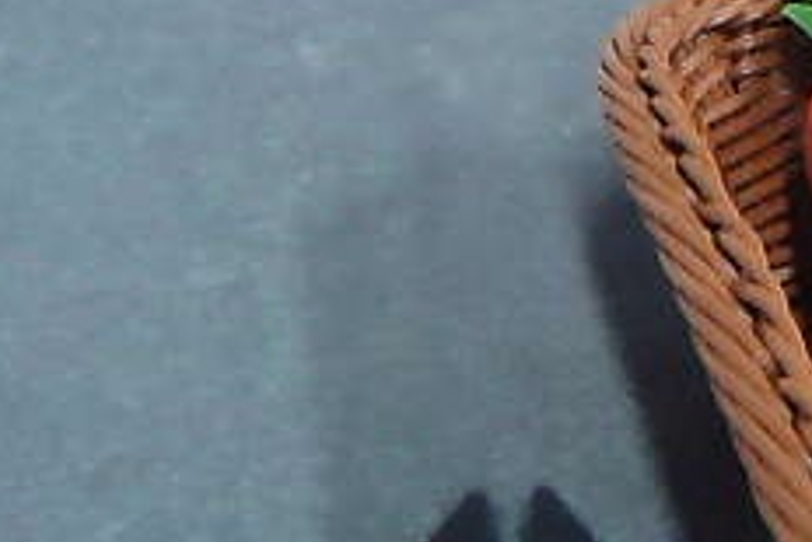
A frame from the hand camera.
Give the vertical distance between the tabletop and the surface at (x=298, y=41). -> It's 0.0 cm up.
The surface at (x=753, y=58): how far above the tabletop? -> Its height is 5.6 cm.
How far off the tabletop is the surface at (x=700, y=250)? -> It's 6.5 cm up.
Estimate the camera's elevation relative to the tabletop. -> It's 21.3 cm up.
